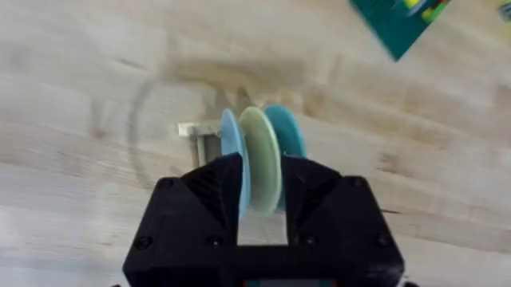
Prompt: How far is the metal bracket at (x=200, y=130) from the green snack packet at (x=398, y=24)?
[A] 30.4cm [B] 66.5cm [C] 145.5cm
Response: A

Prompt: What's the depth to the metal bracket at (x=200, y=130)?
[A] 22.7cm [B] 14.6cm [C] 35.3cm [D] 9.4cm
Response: C

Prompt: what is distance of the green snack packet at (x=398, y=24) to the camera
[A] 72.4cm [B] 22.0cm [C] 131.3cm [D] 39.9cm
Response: D

